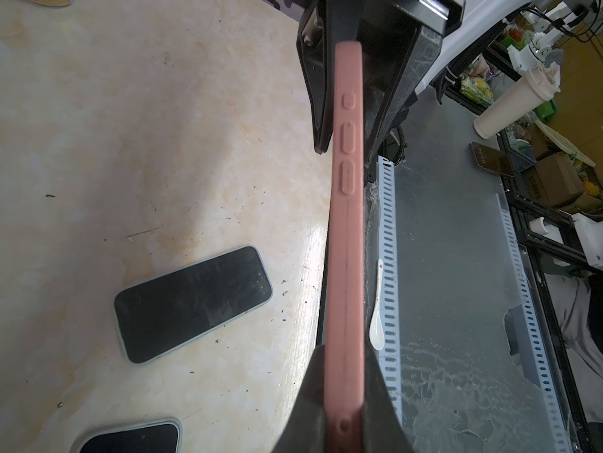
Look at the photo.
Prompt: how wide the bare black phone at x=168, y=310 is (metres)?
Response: 0.07 meters

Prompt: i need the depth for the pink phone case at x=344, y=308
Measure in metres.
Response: 0.07 meters

